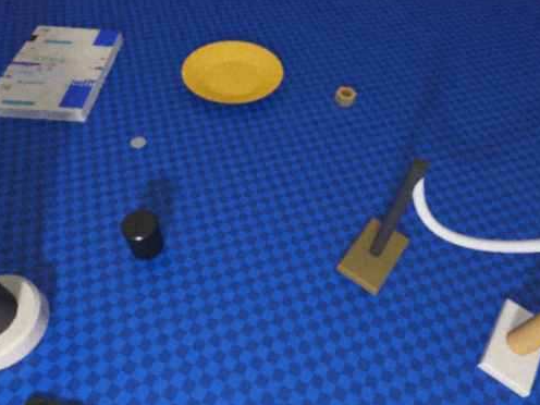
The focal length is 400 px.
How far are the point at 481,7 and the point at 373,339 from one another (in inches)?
34.97

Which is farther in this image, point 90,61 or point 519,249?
point 90,61

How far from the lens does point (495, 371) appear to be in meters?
0.450

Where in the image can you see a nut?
[345, 96]

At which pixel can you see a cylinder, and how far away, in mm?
(143, 234), 481 mm

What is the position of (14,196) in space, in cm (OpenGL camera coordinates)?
(-36.2, 0.9, -57.2)

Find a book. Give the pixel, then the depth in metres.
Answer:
[54,75], 0.698 metres

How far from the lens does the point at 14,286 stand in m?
0.460

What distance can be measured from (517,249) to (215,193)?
38.4 cm

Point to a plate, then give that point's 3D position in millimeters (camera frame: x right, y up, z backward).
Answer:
(232, 72), at (-71, 248, -751)

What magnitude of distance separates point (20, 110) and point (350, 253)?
1.872ft

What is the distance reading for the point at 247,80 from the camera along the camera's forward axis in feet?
2.428

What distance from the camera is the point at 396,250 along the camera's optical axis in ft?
1.742

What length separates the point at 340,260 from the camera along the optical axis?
53.6 centimetres

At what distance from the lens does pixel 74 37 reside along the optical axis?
76.7cm

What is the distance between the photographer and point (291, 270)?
0.525 meters

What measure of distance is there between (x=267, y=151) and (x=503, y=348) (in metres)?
0.409

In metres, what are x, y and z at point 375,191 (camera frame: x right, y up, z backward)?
(0.160, 0.018, -0.606)

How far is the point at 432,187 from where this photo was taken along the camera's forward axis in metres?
0.615
